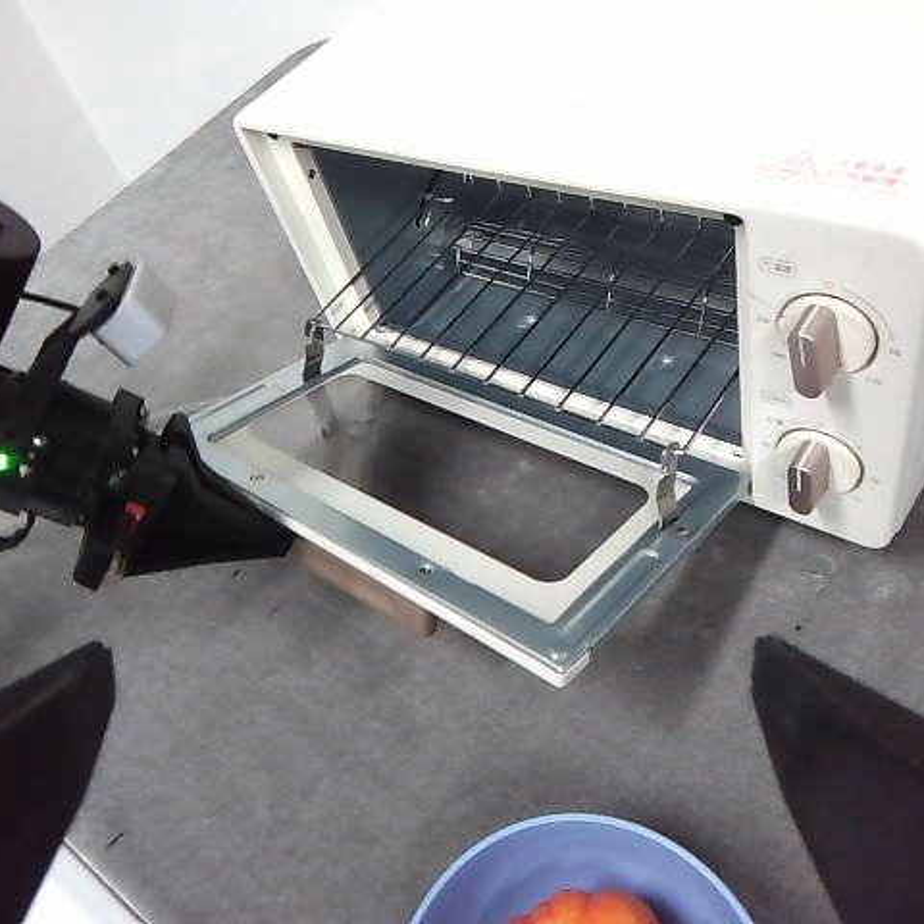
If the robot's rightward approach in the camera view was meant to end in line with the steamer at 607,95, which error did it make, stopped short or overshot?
stopped short
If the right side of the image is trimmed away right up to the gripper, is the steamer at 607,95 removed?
yes
